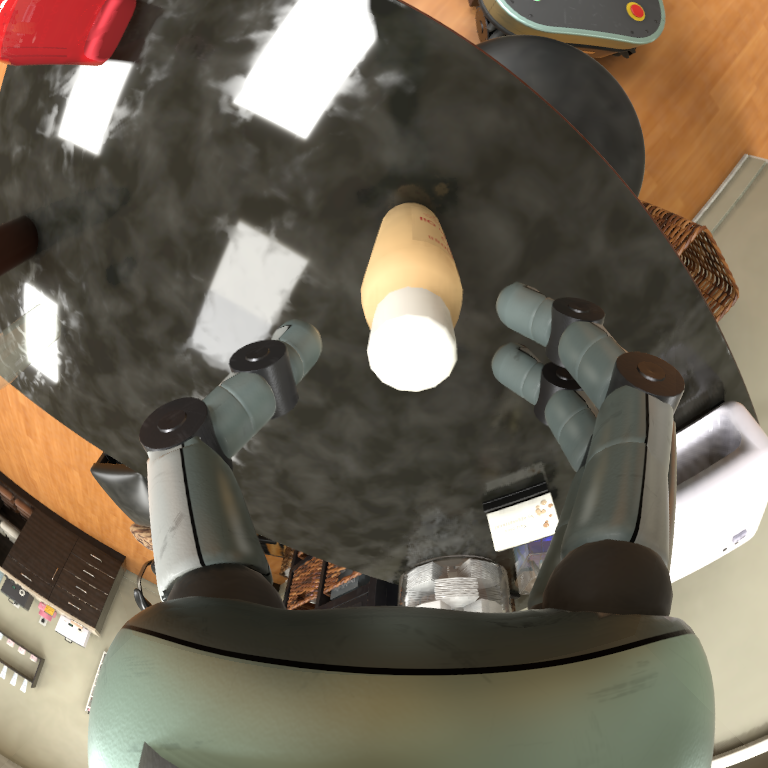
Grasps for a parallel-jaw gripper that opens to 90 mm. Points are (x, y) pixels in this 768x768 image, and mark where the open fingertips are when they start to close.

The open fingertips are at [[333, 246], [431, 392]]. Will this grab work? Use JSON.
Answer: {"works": true}

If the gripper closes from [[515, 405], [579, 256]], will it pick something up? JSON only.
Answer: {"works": false, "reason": "misses"}

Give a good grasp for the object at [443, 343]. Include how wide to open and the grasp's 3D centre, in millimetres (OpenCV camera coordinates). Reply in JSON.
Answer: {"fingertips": [[344, 306], [479, 305]], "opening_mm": 52, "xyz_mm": [11, -30, 138]}

